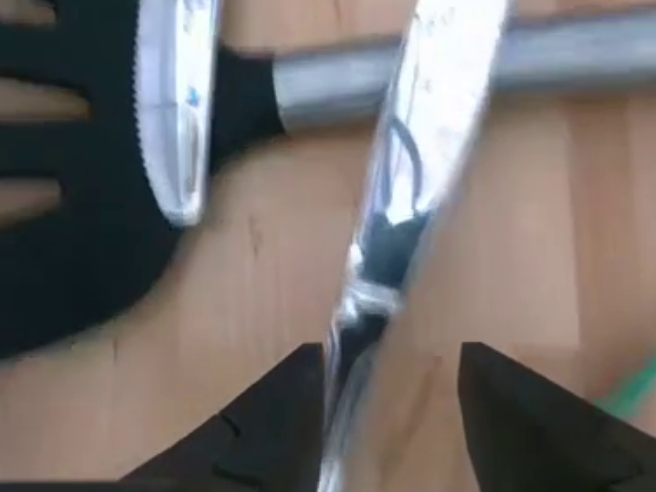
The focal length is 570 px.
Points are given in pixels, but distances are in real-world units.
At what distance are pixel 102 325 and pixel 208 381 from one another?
1.06 inches

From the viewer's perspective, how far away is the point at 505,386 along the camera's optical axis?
8.3 centimetres

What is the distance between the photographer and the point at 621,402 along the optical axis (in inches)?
4.75

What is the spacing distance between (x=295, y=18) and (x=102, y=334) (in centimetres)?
8.9

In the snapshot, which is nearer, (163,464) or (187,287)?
(163,464)

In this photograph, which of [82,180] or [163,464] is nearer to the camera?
[163,464]

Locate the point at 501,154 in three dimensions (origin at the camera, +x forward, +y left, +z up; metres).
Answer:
(0.130, -0.040, 0.021)

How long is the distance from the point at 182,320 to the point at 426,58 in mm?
80

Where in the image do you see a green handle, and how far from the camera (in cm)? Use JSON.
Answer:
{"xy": [637, 384], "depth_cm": 12.1}

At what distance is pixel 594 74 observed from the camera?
11.7 centimetres

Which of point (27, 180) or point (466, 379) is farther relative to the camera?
point (27, 180)

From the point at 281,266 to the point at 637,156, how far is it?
3.35 inches

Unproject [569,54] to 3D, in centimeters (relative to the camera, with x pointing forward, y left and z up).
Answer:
(11.6, -5.0, 3.9)

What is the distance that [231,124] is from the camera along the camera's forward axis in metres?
0.13

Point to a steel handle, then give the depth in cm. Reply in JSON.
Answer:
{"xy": [543, 56], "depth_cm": 11.7}

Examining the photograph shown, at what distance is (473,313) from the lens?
0.13 meters

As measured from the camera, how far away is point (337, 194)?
0.13m

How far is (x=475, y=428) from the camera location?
94 millimetres

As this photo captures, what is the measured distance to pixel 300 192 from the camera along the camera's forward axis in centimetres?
13.4
